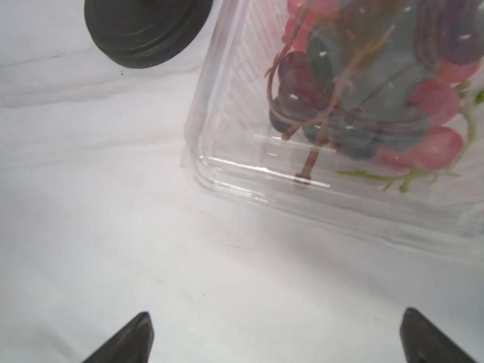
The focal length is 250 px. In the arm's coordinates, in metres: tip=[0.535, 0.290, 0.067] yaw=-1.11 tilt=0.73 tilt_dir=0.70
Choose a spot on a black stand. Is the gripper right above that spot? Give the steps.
Black stand: pixel (145, 17)
Spot straight below the gripper: (292, 307)
Gap right in the picture ≈ -0.108 m
Gap up in the picture ≈ 0.189 m
Picture right, in the arm's axes = (cos(yaw), sin(yaw)) = (cos(-1.11), sin(-1.11)) = (0.445, -0.896)
Picture up, in the arm's axes = (-sin(yaw), cos(yaw)) = (0.896, 0.445)
Move = gap right × picture right + gap up × picture up = -0.108 × (0.445, -0.896) + 0.189 × (0.896, 0.445) = (0.121, 0.181) m
Goal = tip + move = (0.535, 0.290) + (0.121, 0.181) = (0.656, 0.471) m
Distance to move = √(0.121² + 0.181²) = 0.218 m
Lined up (within 0.02 m)? 0.218 ≥ 0.02, so no
